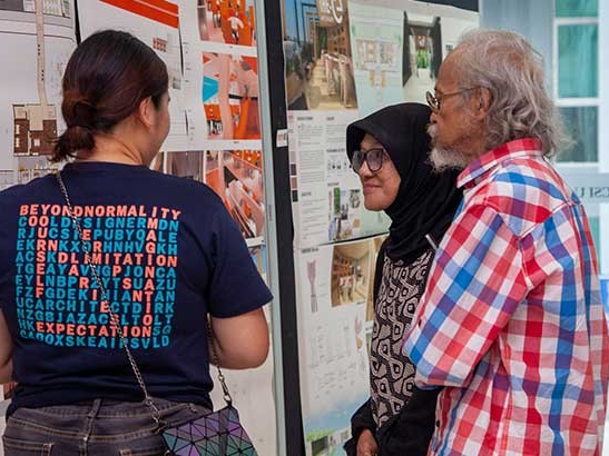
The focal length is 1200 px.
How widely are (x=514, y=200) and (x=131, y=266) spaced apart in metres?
0.70

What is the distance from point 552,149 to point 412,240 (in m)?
0.51

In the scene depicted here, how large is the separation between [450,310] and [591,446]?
400 mm

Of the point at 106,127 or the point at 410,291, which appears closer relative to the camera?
the point at 106,127

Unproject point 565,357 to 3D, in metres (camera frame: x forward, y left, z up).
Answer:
(2.20, -0.48, -0.24)

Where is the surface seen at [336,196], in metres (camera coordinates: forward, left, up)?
(4.03, -0.11, 0.11)

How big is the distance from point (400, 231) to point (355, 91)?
1.45 m

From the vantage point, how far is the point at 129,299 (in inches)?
79.1

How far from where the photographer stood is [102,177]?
204 centimetres

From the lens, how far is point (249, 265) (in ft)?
6.91

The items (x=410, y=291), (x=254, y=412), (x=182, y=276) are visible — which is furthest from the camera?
(x=254, y=412)

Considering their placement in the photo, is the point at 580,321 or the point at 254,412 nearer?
the point at 580,321

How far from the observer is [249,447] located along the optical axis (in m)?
2.18

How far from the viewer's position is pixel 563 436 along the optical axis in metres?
2.23

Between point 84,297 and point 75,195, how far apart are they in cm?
17

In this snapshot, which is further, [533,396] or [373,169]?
[373,169]

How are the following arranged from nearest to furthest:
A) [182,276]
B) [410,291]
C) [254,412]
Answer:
[182,276]
[410,291]
[254,412]

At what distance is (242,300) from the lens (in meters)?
2.09

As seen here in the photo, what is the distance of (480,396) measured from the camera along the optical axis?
2.23m

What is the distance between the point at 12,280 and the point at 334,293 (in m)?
2.09

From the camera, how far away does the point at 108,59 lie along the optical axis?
2029mm

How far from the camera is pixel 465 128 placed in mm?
2364

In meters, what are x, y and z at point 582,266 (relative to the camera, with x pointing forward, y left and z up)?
(2.22, -0.52, -0.07)
